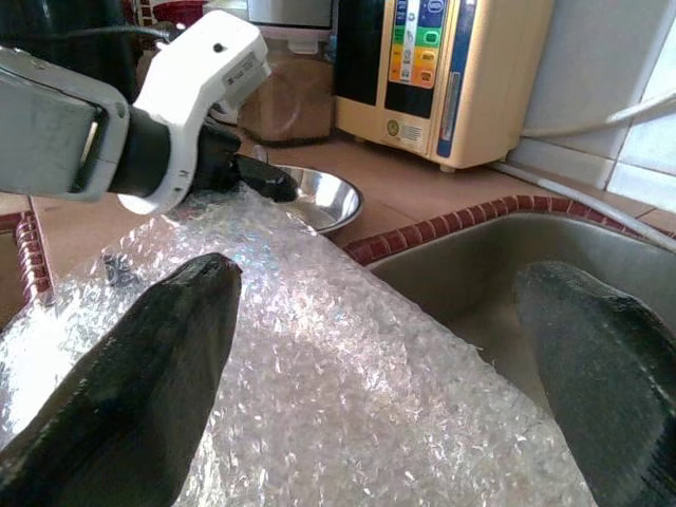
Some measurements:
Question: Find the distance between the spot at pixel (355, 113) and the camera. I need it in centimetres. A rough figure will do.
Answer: About 55 cm

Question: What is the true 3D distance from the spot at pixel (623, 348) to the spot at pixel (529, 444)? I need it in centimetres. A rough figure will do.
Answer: About 11 cm

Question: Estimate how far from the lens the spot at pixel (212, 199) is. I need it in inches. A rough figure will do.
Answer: About 10 in

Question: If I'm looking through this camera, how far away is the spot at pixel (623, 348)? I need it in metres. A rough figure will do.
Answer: About 0.07 m

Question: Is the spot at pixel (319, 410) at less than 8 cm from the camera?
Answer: No

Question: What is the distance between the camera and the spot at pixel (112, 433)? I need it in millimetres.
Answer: About 53 mm

